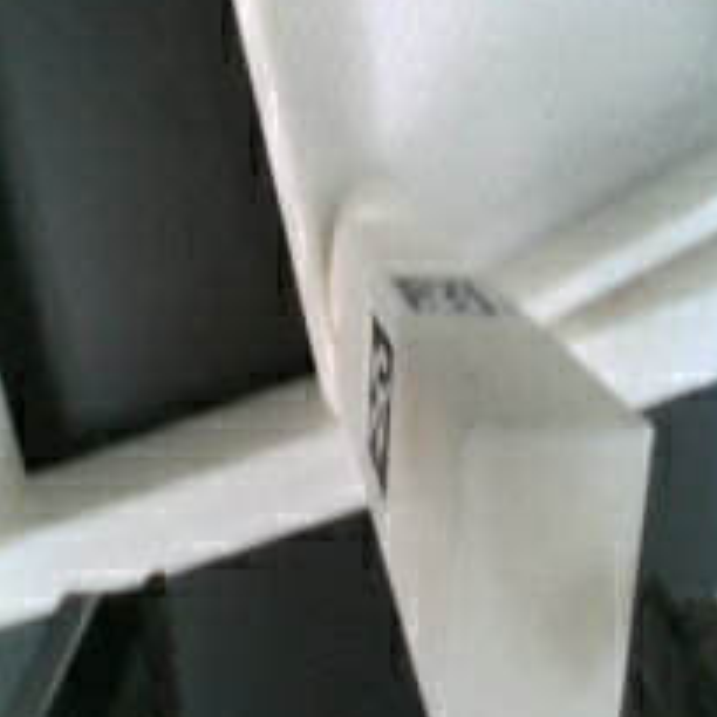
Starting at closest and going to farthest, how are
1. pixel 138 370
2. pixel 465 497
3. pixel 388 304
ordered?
pixel 465 497 → pixel 388 304 → pixel 138 370

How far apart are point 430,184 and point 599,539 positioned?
0.139m

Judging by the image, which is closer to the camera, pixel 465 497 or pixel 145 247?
pixel 465 497

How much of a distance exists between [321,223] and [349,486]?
58mm

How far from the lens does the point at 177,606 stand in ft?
0.854

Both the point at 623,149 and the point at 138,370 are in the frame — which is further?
the point at 138,370

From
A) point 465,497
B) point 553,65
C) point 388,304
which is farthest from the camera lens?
point 553,65

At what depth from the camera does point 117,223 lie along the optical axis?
218 mm

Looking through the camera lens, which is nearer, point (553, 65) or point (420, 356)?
point (420, 356)

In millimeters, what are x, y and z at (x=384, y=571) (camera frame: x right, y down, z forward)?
(12, 55, 254)

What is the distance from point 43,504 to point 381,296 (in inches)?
6.80

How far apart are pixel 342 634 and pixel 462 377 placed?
0.187 metres

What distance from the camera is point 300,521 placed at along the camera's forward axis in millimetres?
213

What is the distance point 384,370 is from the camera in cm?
12.0

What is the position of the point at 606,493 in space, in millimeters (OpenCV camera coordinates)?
(36, 11, 81)

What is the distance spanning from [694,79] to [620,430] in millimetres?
160

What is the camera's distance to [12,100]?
0.680ft

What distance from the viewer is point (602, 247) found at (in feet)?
0.646

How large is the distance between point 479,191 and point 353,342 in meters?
0.094

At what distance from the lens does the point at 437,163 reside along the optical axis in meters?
0.209

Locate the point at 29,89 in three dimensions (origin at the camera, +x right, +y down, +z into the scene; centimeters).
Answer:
(-12.1, -5.6, 20.6)

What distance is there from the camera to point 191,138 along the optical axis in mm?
210

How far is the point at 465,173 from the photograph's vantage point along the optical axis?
209 mm
